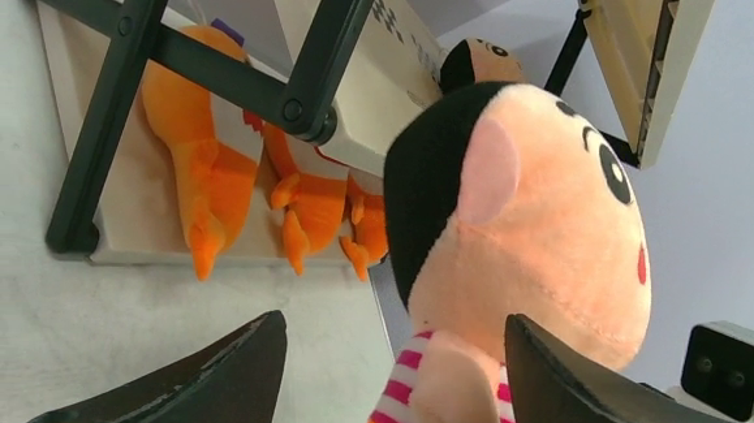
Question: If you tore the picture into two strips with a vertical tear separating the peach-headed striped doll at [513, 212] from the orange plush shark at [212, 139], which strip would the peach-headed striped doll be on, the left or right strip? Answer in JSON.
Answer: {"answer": "right"}

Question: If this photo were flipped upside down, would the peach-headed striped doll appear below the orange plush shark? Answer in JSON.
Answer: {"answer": "no"}

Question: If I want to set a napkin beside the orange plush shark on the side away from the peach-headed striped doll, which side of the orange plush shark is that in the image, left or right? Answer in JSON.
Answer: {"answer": "left"}

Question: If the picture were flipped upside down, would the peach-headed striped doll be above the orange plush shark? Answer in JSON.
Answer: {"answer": "yes"}

